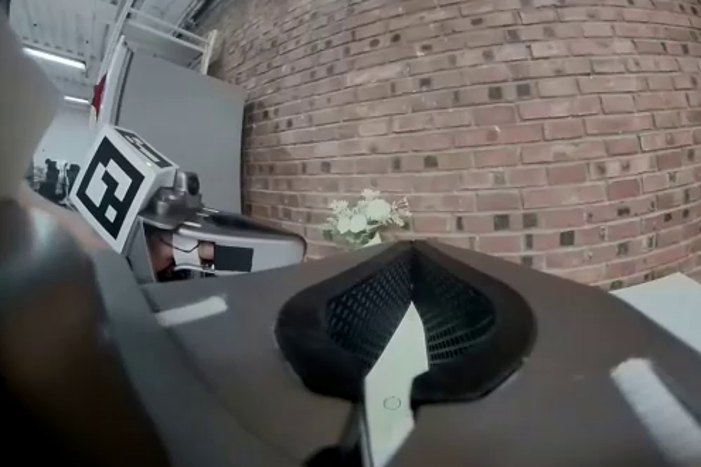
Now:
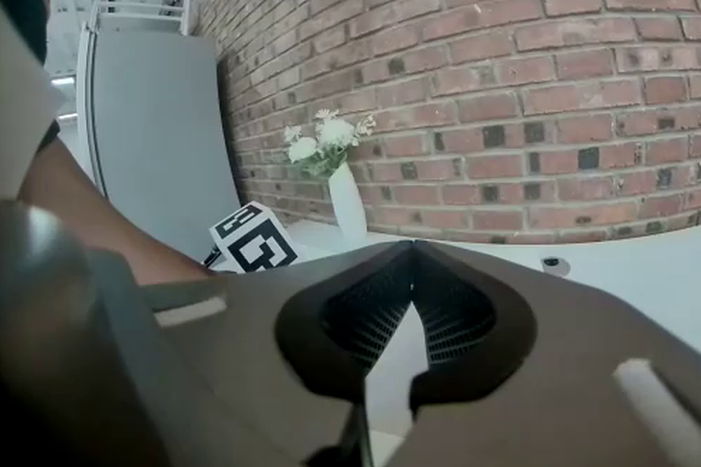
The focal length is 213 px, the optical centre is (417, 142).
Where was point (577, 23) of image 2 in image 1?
[564, 145]
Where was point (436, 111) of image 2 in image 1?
[460, 200]
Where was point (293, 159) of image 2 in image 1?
[342, 229]
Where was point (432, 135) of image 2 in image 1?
[455, 218]
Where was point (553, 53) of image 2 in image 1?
[546, 165]
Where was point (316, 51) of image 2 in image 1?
[358, 134]
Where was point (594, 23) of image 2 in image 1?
[576, 145]
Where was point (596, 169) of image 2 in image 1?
[572, 245]
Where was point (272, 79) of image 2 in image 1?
[306, 145]
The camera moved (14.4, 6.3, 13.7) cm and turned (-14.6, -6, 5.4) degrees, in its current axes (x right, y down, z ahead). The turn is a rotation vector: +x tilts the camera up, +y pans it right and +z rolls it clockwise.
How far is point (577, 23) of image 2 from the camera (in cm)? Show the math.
Same point in image 1: (564, 145)
Lens distortion: too large to triangulate
Depth ≈ 30.6 cm
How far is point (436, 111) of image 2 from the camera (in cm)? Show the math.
Same point in image 1: (460, 200)
Lens distortion: small
With the camera's turn undone = (460, 200) rotated by (14.6, 6, -5.4) degrees = (485, 140)
Shift in x = 485 − 436 = 49 px
Pixels from centre = 485 − 417 = 68 px
Depth = (focal length × move right − pixels from centre × move ahead) ÷ shift = (213 × 14.4 − 68 × 13.7) ÷ 49 = (3067.2 − 931.6) ÷ 49 = 2135.6 ÷ 49 = 43.6 cm
